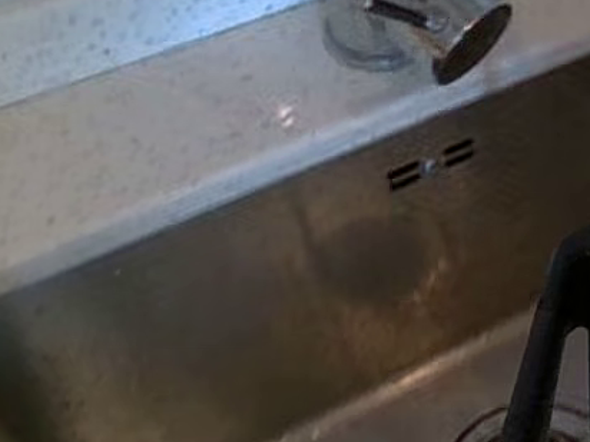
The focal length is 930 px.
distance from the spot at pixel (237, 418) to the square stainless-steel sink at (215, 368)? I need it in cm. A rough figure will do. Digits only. 5
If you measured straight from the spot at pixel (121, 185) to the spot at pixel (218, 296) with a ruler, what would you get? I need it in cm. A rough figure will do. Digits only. 7
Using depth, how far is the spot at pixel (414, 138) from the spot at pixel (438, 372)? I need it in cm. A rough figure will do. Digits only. 19
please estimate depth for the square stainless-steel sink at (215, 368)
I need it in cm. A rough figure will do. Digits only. 49
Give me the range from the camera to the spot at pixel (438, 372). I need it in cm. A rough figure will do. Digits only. 57
